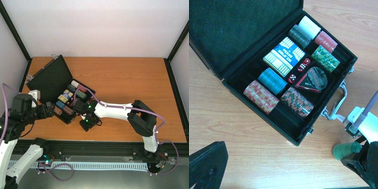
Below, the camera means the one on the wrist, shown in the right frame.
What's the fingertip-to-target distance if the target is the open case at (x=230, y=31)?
25.8 cm.

